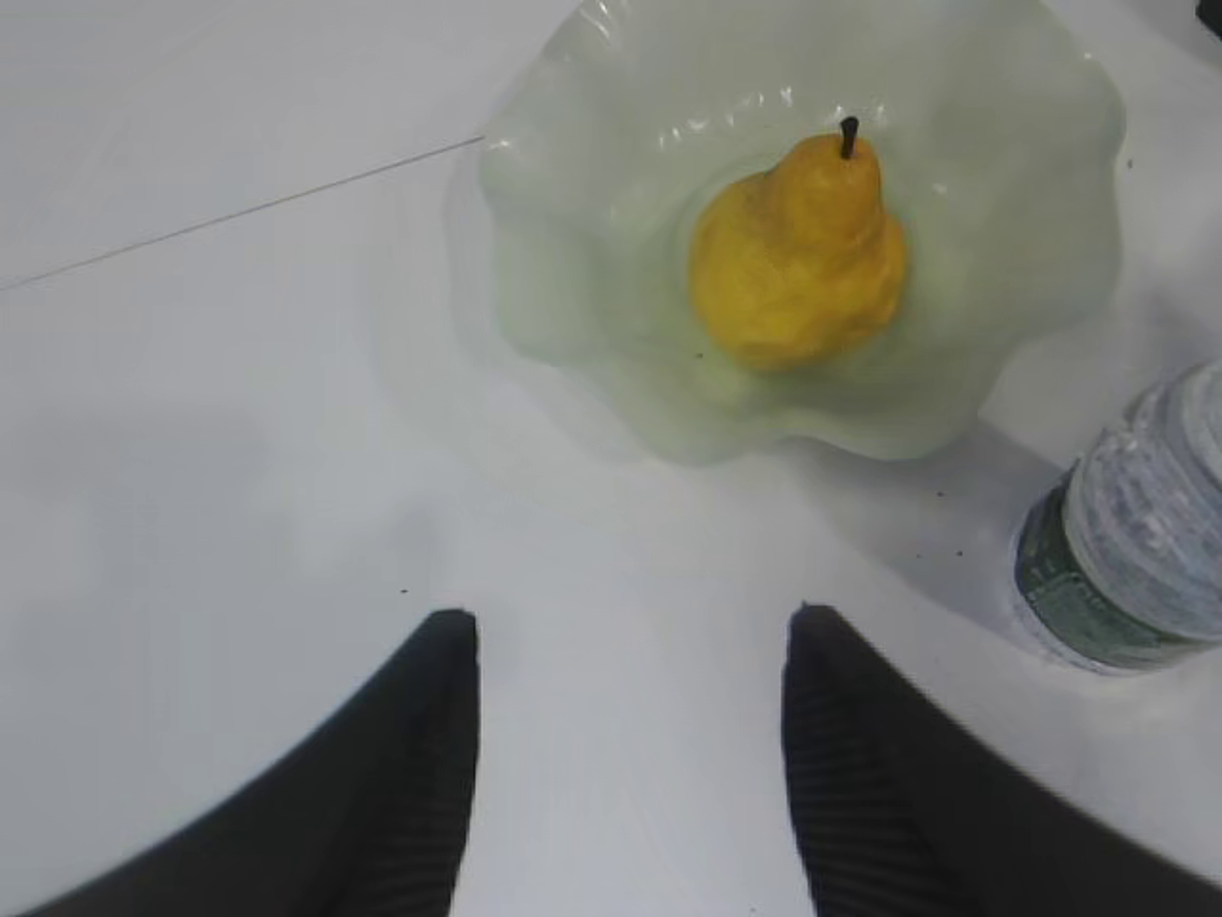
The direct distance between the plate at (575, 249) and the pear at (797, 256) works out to 10.0cm.
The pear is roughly 7.2cm across.
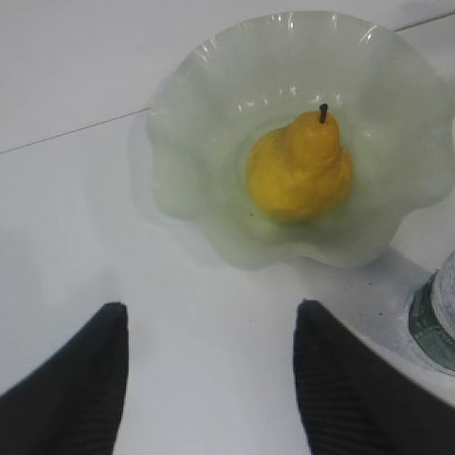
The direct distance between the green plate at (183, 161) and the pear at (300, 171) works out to 10.1cm.
